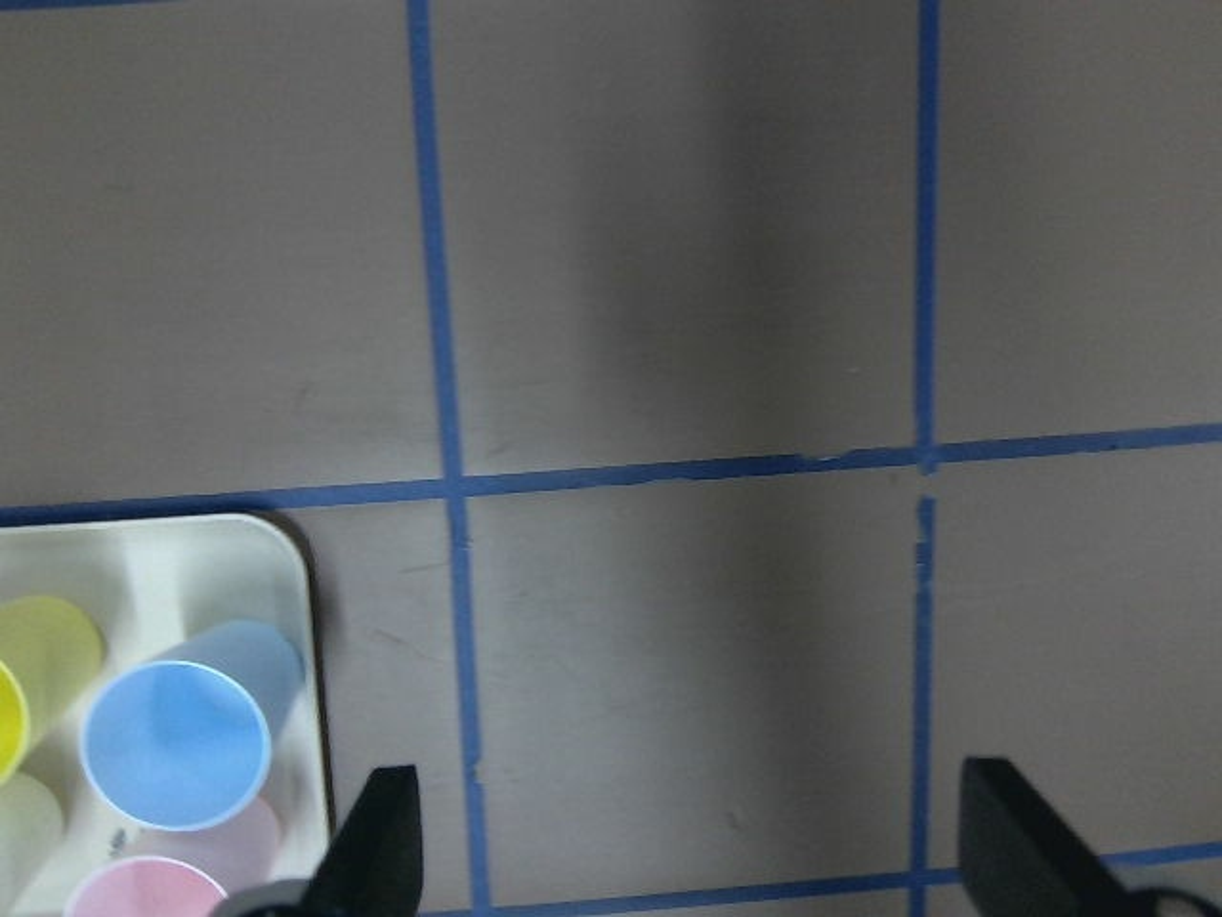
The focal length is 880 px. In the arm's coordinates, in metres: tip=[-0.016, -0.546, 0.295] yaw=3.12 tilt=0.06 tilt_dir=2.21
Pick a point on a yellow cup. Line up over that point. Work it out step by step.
Yellow cup: at (48, 639)
Going straight down, the gripper lands at: (619, 484)
Gap right in the picture ≈ -0.273 m
Gap up in the picture ≈ -0.063 m
Picture right, in the arm's axes = (cos(yaw), sin(yaw)) = (cos(3.12), sin(3.12)) = (-1.000, 0.022)
Picture up, in the arm's axes = (-sin(yaw), cos(yaw)) = (-0.022, -1.000)
Move = gap right × picture right + gap up × picture up = -0.273 × (-1.000, 0.022) + (-0.063) × (-0.022, -1.000) = (0.274, 0.057) m
New position = tip + move = (-0.016, -0.546) + (0.274, 0.057) = (0.258, -0.489) m
Length of the move = √(0.274² + 0.057²) = 0.280 m
Lined up before the move (within 0.02 m)? 0.280 ≥ 0.02, so no
